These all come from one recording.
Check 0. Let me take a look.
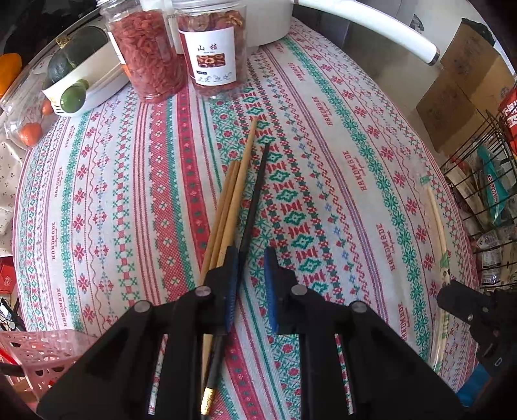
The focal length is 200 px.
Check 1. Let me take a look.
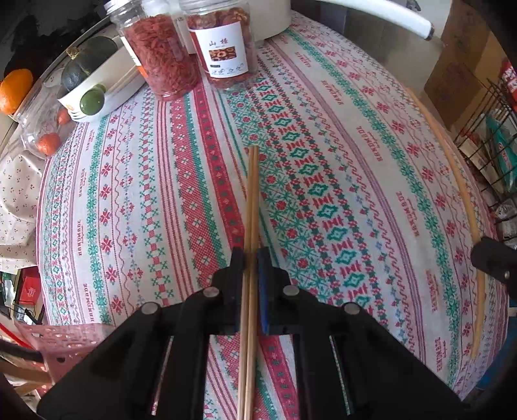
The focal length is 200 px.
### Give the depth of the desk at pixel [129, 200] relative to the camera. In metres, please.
0.162m

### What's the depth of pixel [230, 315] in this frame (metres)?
0.070m

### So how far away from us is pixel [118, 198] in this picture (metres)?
0.165m

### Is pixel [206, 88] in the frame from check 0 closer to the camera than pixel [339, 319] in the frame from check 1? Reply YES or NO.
NO

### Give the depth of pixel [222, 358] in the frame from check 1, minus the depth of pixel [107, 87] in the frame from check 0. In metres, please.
-0.054m

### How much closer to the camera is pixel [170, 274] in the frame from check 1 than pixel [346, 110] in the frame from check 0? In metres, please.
0.042m

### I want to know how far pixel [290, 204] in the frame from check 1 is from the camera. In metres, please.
0.142m

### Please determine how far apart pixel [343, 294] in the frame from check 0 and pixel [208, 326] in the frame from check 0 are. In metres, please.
0.102m

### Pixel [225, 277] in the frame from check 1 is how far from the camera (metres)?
0.094m

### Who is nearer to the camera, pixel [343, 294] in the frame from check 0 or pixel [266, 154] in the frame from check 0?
Pixel [343, 294] in the frame from check 0

